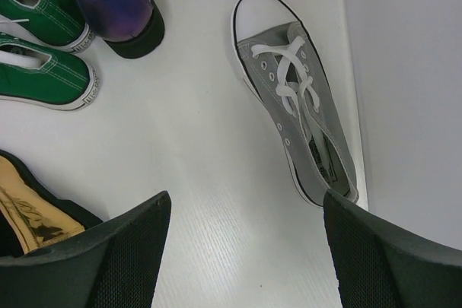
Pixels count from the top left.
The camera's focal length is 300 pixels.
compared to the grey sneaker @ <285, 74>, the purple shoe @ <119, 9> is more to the left in this shot.
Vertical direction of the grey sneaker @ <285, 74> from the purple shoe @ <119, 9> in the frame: down
